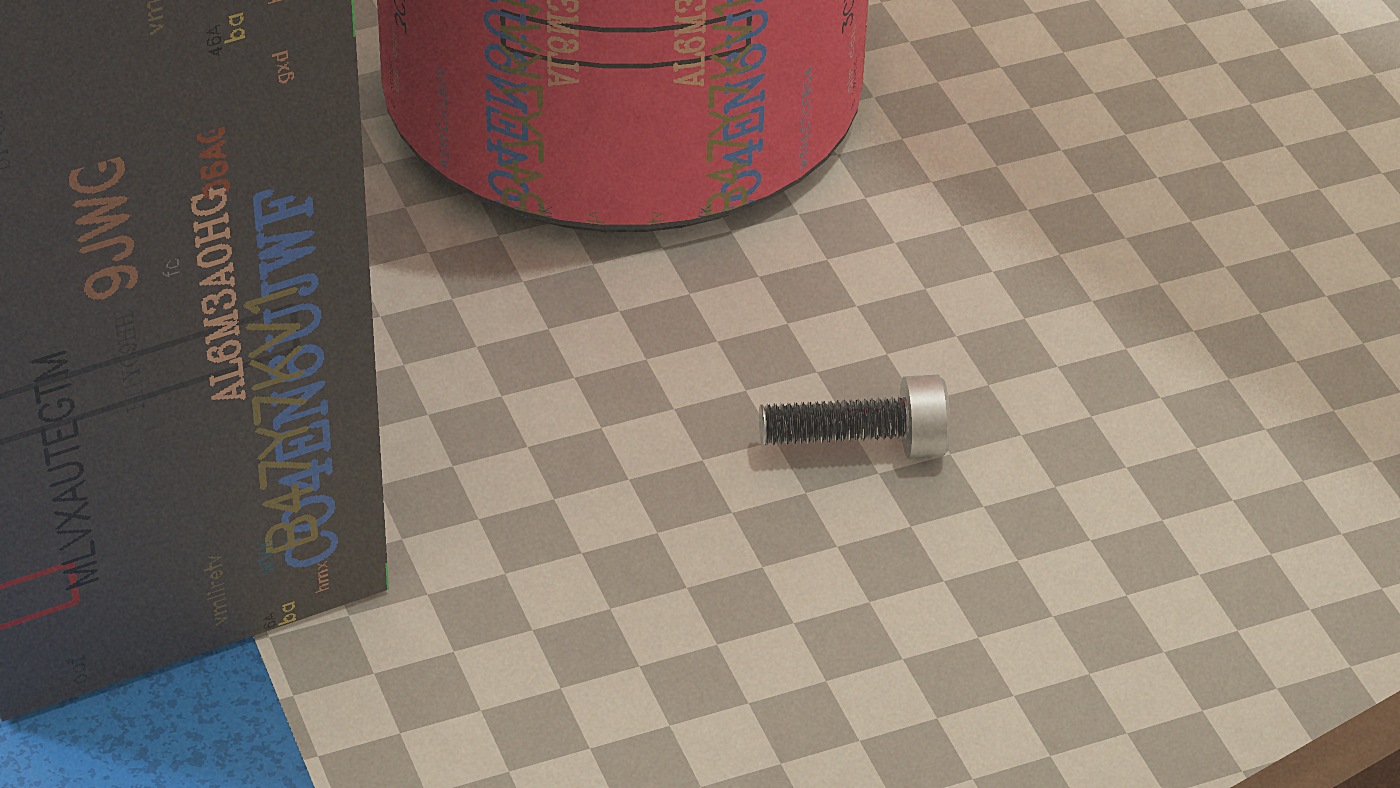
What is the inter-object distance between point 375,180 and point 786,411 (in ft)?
0.275

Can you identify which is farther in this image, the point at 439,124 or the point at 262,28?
the point at 439,124

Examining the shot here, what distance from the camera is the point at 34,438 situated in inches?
16.29

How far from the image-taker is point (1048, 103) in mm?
539

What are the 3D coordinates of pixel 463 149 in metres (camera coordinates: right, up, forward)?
(-0.035, 0.036, 0.509)

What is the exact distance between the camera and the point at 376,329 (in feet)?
1.636

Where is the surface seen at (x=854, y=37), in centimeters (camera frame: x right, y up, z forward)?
(2.3, 5.3, 51.5)

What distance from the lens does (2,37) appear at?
374 millimetres

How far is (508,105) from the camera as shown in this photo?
0.498 metres

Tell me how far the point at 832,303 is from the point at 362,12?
9.9 cm

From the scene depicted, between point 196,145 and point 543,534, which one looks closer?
point 196,145

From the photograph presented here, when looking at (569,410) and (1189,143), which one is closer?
(569,410)

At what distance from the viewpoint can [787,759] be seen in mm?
442

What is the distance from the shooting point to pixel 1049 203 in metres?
0.522

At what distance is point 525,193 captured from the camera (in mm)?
508

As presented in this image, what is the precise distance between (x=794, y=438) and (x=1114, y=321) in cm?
5.7

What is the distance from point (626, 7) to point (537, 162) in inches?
1.28
